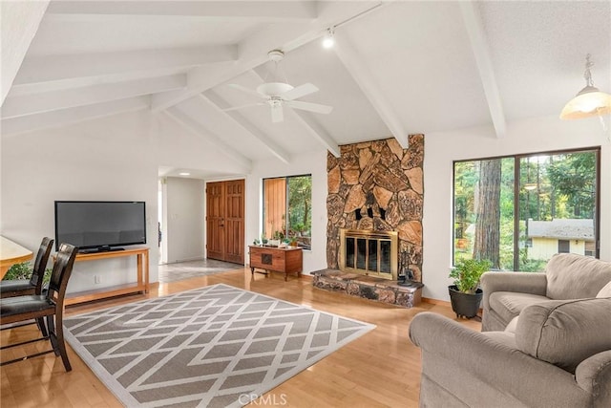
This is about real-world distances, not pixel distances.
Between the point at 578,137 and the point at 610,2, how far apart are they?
160 cm

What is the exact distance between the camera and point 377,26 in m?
2.89

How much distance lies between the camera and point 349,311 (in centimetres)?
403

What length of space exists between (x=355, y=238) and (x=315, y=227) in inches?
35.6

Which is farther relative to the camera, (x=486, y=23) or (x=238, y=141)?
(x=238, y=141)

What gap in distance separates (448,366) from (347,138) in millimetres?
4071

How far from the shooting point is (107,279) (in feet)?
15.9

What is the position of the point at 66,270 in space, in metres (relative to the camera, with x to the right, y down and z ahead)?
(-1.92, 0.54, 2.48)

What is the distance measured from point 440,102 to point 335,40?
163cm

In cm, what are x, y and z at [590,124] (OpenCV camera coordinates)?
(307, -85, 333)

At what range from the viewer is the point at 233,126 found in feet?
18.8

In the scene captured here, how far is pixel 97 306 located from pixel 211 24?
12.7 ft

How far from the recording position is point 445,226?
434cm

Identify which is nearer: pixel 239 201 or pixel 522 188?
pixel 522 188

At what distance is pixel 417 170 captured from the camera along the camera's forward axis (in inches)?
180

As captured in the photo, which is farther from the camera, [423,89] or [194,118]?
[194,118]

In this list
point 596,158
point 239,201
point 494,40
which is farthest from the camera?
point 239,201

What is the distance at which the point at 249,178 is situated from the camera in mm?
7020

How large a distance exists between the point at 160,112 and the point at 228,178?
7.62 feet

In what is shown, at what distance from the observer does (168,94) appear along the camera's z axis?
15.7 ft

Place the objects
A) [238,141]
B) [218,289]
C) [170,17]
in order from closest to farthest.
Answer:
[170,17], [218,289], [238,141]

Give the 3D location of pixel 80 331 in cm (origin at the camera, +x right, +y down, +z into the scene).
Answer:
(-241, 136, 332)

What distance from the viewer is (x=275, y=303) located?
4.33 metres
